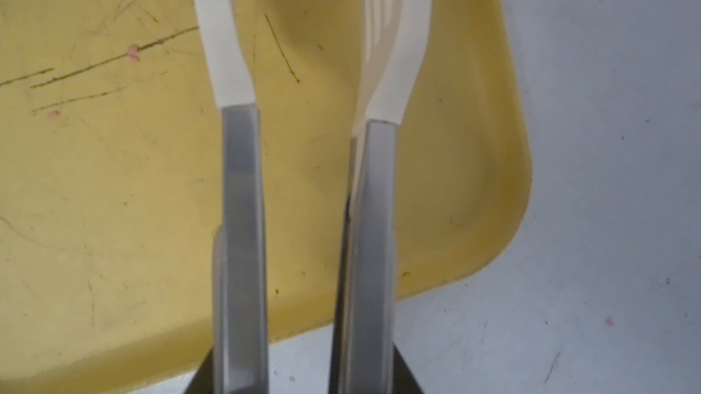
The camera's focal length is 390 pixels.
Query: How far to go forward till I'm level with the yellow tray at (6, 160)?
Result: 5 centimeters
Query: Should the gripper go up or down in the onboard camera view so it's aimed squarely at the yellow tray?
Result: Up
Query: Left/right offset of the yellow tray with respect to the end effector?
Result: 10 centimeters to the left
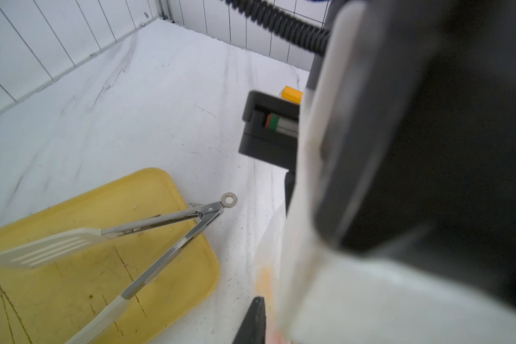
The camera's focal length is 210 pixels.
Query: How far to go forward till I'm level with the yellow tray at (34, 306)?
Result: 9 centimeters
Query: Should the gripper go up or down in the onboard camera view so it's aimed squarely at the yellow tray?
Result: Down
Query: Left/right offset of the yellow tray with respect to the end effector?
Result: 28 centimeters to the left
